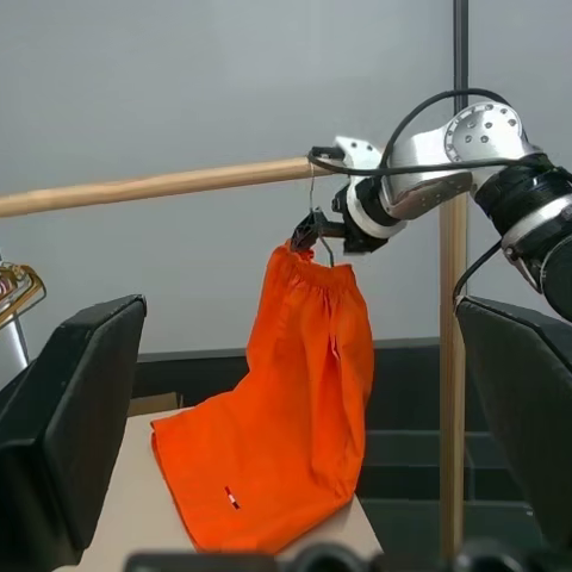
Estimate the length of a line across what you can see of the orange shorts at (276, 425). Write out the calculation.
Physical size ≈ 28.6 cm
Edges: (194, 542), (364, 302)
Size in pixels = √((364 − 194)² + (542 − 302)²) = 294 px
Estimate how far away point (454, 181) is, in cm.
37.3
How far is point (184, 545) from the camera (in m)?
0.433
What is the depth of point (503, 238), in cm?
35.0
